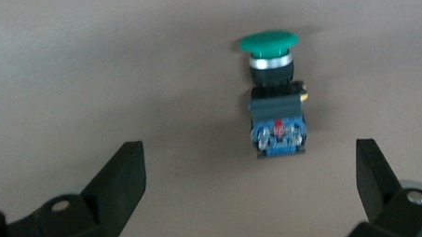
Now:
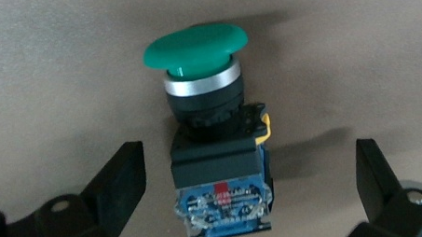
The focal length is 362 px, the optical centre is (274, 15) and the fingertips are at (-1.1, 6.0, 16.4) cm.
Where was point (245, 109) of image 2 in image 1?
[292, 83]
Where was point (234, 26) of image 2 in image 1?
[287, 32]
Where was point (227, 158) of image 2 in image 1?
[282, 107]
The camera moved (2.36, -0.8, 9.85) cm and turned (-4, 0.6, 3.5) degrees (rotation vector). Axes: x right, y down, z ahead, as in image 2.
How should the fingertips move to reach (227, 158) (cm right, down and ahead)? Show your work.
Same point in image 1: (282, 107)
Lens distortion: small
With the camera's turn undone = (282, 107) rotated by (4, -0.6, -3.5) degrees = (283, 80)
Disparity in y = 80 - 158 = -78 px
Pixels from centre = 80 - 15 = 65 px
Depth = (focal length * move down - pixels from centre * move ahead) / disparity = (362 * (-0.8) - 65 * 9.85) / (-78) = (-289.6 - 640.25) / (-78) = -929.85 / (-78) = 11.9 cm
Right of the camera = (x - centre x) * depth / focal length = (227 - 274) * 11.9 / 362 = -1.5 cm
Down from the camera = (y - centre y) * depth / focal length = (158 - 15) * 11.9 / 362 = 4.7 cm
Offset = (right, down, depth) - fingertips = (-1.5, 4.7, 11.9) - (-1.1, 6.0, 16.4) = (-0.4, -1.3, -4.5) cm
Is that point where the fingertips would close? maybe
